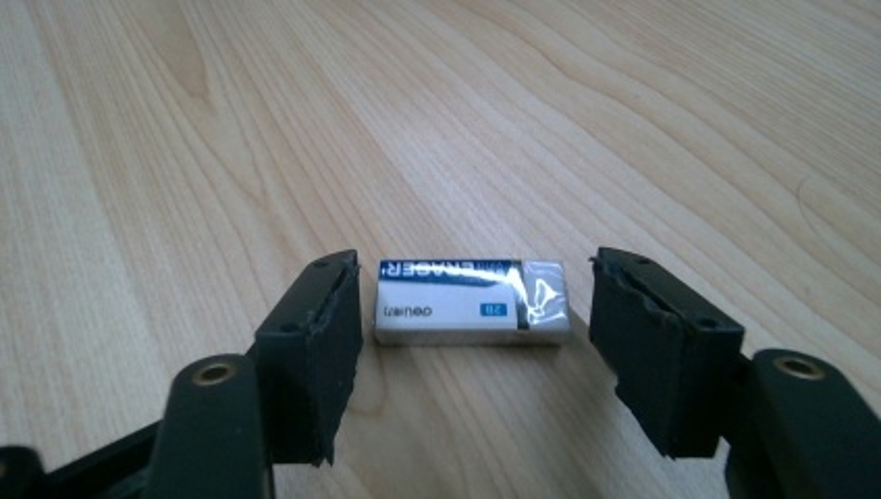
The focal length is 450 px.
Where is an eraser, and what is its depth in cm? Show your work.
Location: (451, 302)
Edges: (377, 302), (566, 302)
Size in the image = 566 − 377 = 189 px
Physical size ≈ 4.2 cm
Depth = focal length × physical size ÷ size in the image = 450 × 4.2 ÷ 189 = 10.0 cm
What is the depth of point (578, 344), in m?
0.11
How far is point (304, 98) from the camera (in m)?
0.15
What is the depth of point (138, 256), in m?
0.12
